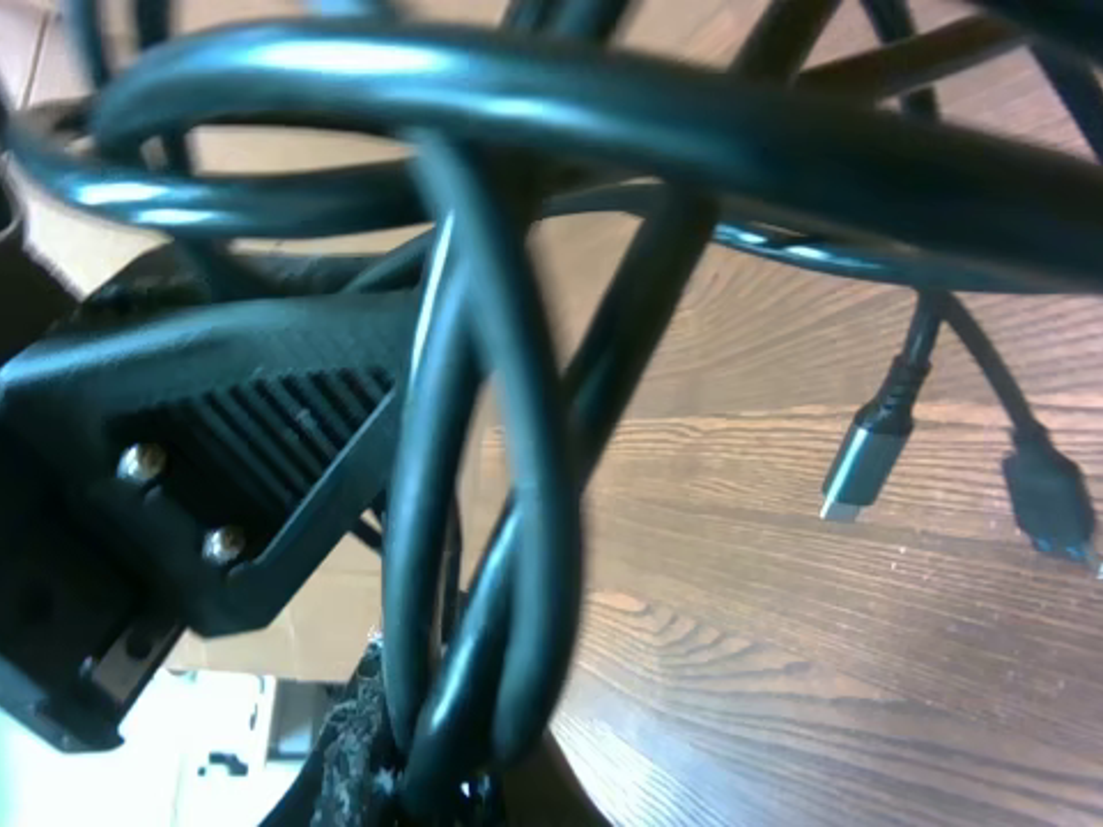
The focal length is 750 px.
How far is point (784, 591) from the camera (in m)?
0.493
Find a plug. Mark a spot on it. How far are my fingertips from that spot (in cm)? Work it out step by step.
Where the fingertips would meet: at (460, 683), depth ≈ 9.5 cm
Plug: at (1048, 495), depth ≈ 34.9 cm
Ahead = object depth - fingertip depth = 34.9 - 9.5 = 25.4 cm
Right of the fingertips ≈ 27.7 cm
Down from the fingertips ≈ 0.6 cm
Distance = √(ahead² + right² + down²) = √(25.4² + 27.7² + 0.6²) = 37.6 cm
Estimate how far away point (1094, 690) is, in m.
0.320
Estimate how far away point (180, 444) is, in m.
0.130
